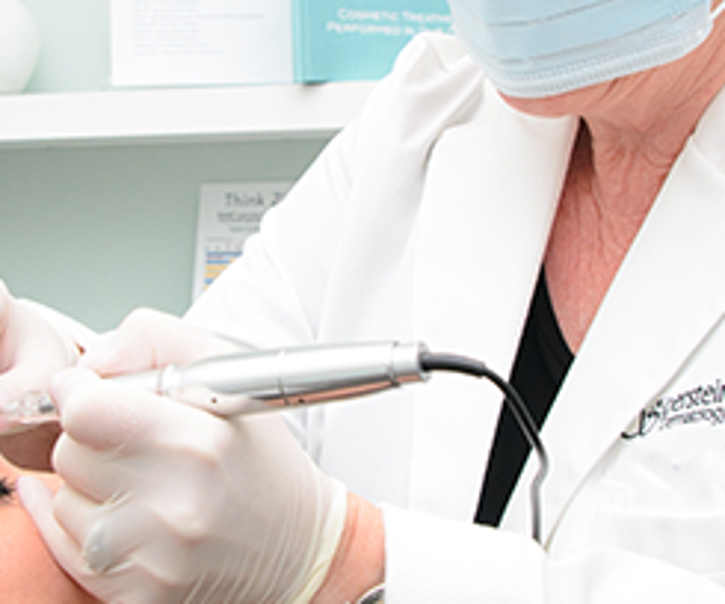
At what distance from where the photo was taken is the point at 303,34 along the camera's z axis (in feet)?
6.63

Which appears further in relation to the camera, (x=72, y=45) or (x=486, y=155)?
(x=72, y=45)

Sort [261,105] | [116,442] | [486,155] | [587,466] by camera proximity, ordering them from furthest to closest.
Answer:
1. [261,105]
2. [486,155]
3. [587,466]
4. [116,442]

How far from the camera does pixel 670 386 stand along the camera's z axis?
1.19 metres

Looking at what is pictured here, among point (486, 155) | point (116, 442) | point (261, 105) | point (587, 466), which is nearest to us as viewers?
point (116, 442)

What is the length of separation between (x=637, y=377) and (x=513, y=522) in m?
0.17

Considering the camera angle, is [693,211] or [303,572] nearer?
[303,572]

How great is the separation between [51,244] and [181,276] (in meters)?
0.21

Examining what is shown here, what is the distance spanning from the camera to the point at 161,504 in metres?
0.82

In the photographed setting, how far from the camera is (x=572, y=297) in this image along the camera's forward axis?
1.34 metres

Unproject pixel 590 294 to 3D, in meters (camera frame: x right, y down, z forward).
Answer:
(0.21, -0.01, 1.33)

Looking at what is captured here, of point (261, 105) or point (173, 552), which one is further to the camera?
point (261, 105)

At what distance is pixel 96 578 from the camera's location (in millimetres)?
868

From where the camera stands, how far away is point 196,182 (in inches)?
88.8

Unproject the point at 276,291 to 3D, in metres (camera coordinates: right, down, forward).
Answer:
(-0.09, -0.01, 1.50)

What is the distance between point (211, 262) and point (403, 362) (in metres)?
1.46

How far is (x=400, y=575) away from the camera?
86cm

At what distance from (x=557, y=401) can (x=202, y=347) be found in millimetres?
335

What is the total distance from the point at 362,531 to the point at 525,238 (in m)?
0.52

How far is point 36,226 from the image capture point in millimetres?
2237

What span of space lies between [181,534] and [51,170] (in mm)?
1503

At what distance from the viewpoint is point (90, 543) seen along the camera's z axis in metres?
0.84

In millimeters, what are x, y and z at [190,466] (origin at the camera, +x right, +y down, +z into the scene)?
(-99, 95, 814)
